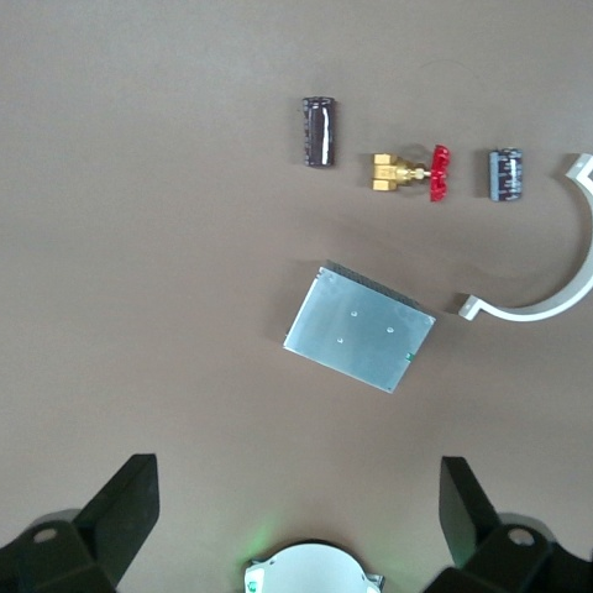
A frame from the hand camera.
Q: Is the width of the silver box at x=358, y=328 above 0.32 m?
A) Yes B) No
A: B) No
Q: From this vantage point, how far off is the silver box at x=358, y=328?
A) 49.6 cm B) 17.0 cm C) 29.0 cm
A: A) 49.6 cm
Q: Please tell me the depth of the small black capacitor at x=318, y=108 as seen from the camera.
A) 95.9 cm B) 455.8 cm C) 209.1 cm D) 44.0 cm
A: D) 44.0 cm
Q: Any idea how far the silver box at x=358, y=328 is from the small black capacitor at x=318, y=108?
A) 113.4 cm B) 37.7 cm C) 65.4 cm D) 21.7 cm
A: D) 21.7 cm
